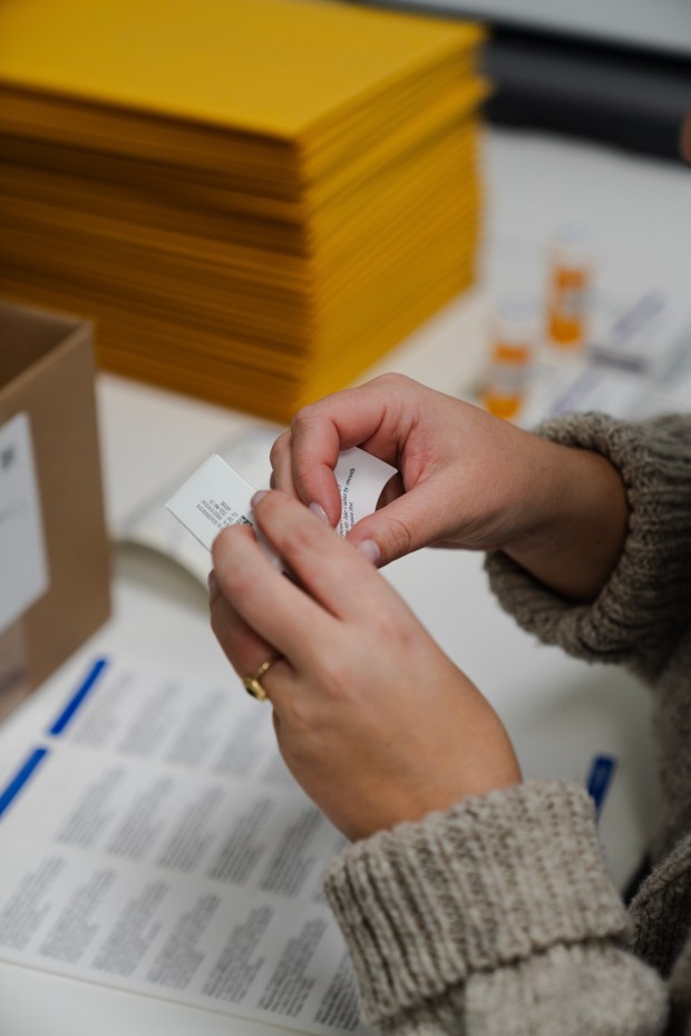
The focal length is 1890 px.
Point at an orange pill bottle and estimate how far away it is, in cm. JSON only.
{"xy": [568, 289], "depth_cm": 107.0}
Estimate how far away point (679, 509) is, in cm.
74.8
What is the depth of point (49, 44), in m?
1.00
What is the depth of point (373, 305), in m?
1.02
